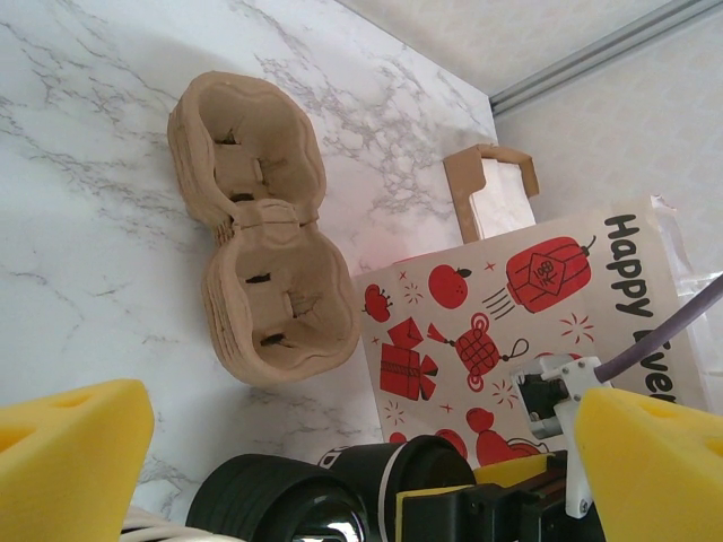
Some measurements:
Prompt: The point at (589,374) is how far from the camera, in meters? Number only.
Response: 0.214

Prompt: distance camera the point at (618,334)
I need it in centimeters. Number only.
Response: 28.8

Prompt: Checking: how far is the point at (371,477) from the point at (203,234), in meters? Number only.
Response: 0.216

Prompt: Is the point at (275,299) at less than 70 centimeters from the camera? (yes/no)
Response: yes

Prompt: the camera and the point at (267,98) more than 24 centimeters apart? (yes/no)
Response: yes

